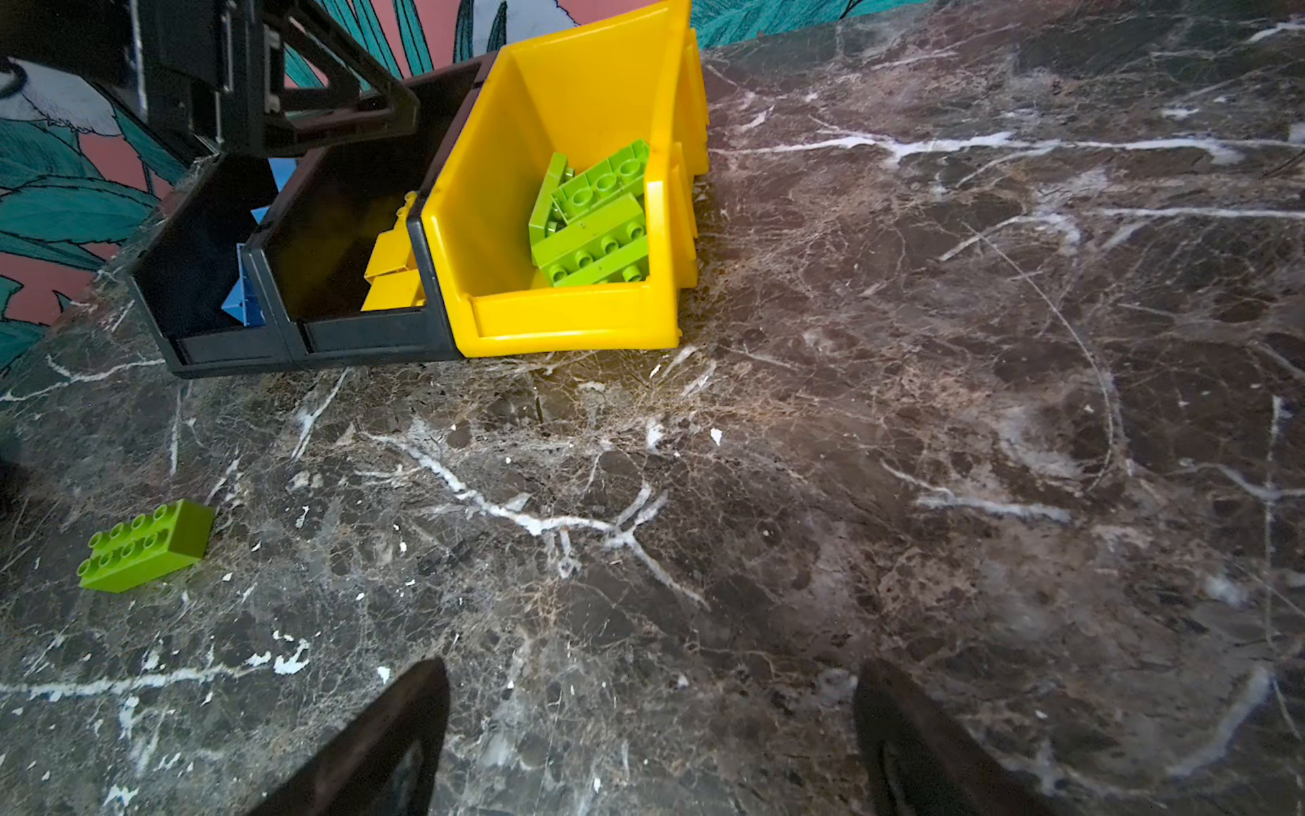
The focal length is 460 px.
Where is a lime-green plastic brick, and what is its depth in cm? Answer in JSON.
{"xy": [151, 545], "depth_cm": 26.1}
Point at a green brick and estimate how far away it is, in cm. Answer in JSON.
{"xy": [609, 228], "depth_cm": 24.8}
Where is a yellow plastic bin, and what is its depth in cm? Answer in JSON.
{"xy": [600, 86], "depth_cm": 28.1}
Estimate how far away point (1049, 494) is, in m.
0.17
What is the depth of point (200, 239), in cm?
32.7
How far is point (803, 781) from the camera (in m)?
0.15
